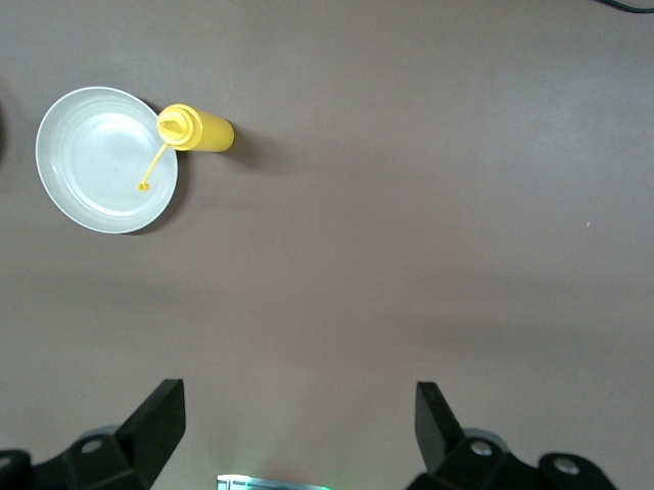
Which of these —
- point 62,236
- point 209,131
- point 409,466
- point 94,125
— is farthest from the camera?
point 409,466

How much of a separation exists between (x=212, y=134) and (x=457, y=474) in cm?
45.3

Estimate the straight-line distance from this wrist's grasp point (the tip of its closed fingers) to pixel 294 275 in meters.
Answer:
0.434

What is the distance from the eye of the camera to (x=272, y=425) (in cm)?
65.5

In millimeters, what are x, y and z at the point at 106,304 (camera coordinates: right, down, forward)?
(-354, 93, 624)

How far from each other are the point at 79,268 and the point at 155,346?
0.558 feet

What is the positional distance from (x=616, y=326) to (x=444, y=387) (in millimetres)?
273

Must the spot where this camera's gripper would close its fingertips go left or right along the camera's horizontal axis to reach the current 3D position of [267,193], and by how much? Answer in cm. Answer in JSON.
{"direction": "left", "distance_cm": 7.9}

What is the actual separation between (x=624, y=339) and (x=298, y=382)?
1.652 feet

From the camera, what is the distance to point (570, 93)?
521 millimetres

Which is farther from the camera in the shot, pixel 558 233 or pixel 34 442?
pixel 34 442

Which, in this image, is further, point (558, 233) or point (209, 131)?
point (558, 233)

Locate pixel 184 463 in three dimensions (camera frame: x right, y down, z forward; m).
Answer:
(-0.253, 0.379, 0.682)

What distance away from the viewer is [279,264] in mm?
593

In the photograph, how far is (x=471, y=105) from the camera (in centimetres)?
53.1

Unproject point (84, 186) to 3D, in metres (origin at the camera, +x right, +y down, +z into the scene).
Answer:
(-0.361, -0.089, 0.577)

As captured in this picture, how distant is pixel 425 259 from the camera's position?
581mm

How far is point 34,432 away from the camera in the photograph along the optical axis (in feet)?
2.246

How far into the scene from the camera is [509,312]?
592 millimetres

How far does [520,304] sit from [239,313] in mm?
427

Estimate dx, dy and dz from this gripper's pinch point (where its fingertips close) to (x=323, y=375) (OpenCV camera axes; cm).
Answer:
(0.1, 14.6, 46.6)

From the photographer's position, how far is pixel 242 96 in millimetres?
542

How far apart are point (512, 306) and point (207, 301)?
464 mm

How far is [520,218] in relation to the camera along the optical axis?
22.07 inches

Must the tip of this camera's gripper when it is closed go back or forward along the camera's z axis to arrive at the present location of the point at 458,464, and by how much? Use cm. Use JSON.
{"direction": "back", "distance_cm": 6.6}

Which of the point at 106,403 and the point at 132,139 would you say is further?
the point at 106,403

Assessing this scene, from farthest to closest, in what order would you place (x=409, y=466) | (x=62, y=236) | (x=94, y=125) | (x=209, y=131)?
(x=409, y=466)
(x=62, y=236)
(x=94, y=125)
(x=209, y=131)
